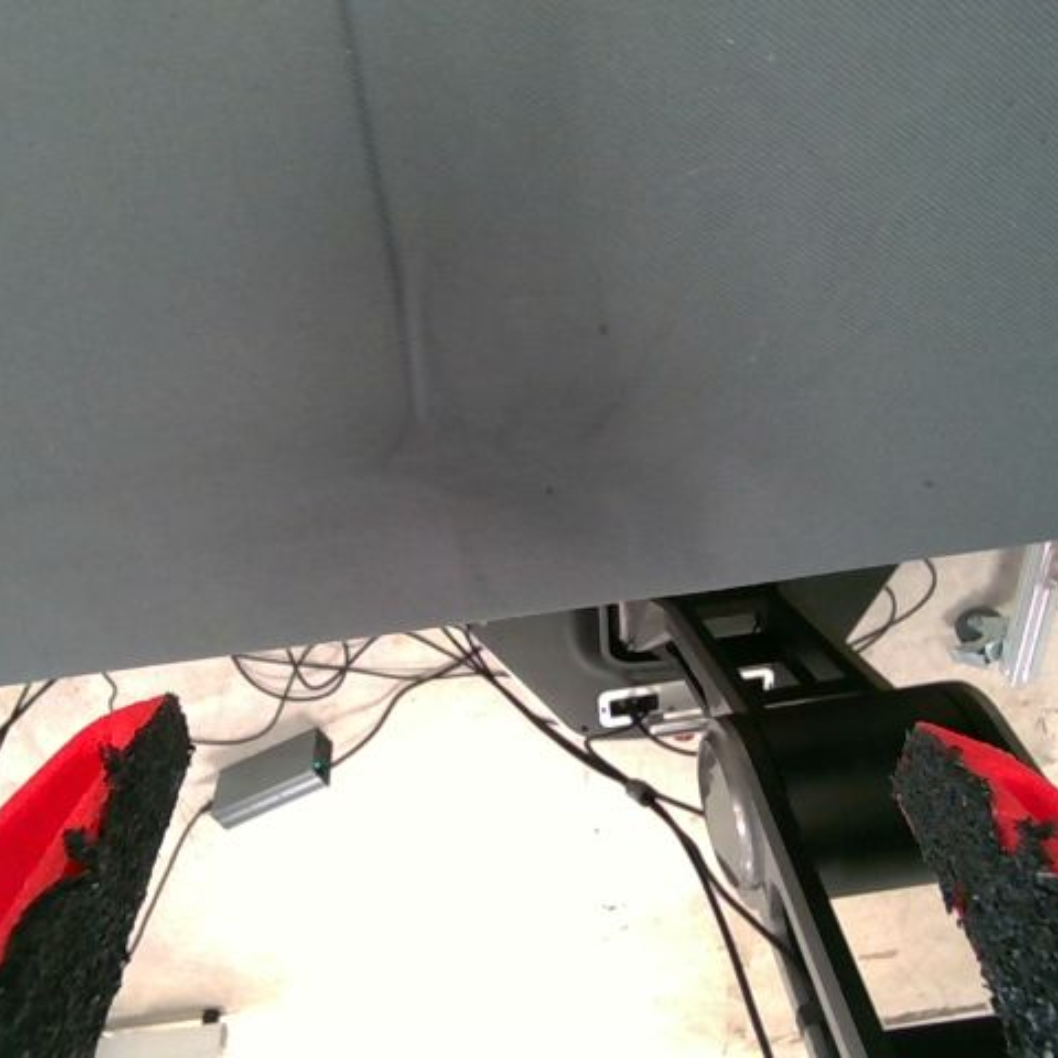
A grasp on the small grey box @ (283, 772) requires a jaw opening of about 0.10 m.
The estimate for the length of the small grey box @ (283, 772) is 0.22 m.
